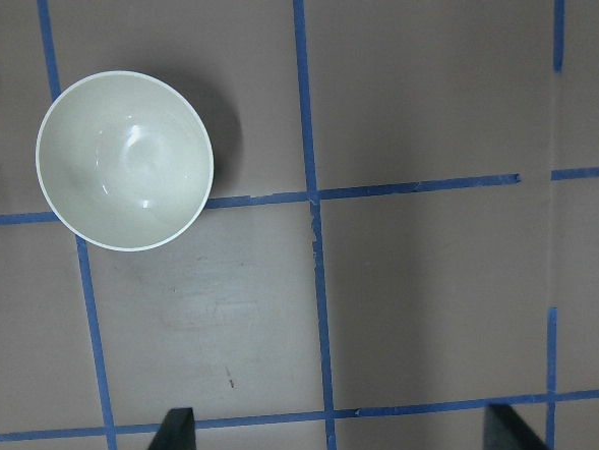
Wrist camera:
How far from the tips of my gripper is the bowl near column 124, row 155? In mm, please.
about 388 mm
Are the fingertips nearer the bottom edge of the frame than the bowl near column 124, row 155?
yes
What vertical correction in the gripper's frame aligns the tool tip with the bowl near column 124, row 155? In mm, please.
up: 112 mm
